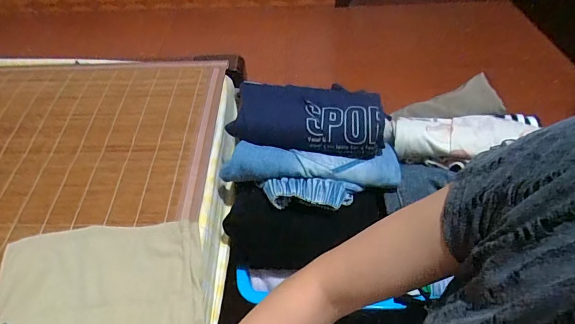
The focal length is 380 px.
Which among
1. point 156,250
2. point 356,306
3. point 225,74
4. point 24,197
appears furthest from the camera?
point 225,74

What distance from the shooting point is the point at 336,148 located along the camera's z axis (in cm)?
63.3

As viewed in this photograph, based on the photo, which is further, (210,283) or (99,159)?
(99,159)

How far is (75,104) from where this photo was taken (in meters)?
0.785

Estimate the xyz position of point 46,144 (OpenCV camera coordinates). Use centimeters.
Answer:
(-45.7, -3.4, 72.8)

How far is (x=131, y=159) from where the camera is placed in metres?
0.705

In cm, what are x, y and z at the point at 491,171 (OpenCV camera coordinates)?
(15.3, 0.7, 28.8)

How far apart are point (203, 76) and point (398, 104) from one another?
1.189 m

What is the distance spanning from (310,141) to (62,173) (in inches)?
17.60

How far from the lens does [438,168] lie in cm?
65.8

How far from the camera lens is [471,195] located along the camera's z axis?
0.964 feet

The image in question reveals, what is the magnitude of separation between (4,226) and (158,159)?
0.857 feet

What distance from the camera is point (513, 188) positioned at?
0.263m

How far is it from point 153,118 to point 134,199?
194 mm

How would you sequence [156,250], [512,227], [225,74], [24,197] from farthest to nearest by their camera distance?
[225,74]
[24,197]
[156,250]
[512,227]

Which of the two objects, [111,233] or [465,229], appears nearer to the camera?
[465,229]

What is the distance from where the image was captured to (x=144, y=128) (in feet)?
2.464

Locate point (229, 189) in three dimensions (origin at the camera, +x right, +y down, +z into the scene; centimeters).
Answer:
(-11.1, 5.3, 73.8)

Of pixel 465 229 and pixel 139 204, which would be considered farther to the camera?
pixel 139 204

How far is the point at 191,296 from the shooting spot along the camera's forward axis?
535 millimetres

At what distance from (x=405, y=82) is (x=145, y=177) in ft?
4.269

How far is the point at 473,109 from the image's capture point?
0.773 metres

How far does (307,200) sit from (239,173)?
12.5 centimetres
